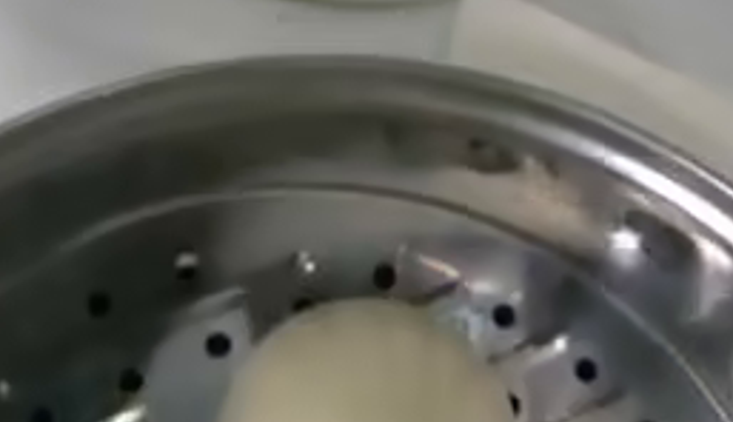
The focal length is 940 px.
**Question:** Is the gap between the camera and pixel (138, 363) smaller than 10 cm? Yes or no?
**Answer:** no

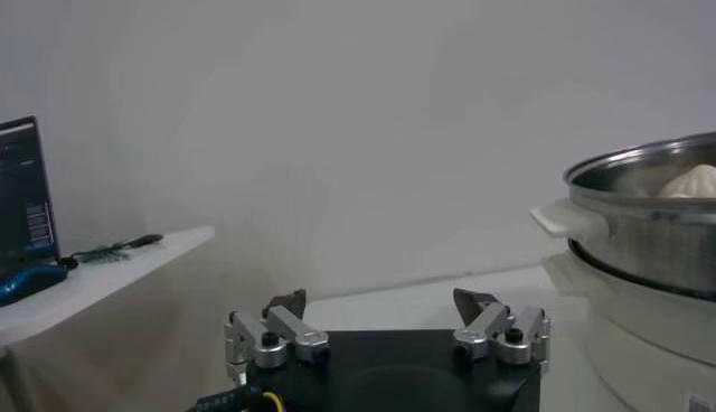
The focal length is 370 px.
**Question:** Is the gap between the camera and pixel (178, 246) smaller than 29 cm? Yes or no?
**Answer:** no

